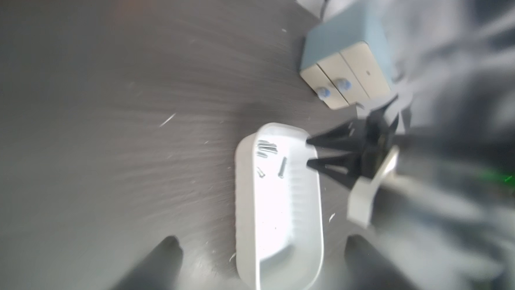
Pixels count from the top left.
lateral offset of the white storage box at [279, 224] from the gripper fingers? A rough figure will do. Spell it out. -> Forty-two millimetres to the right.
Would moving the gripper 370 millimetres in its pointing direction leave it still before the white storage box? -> No.
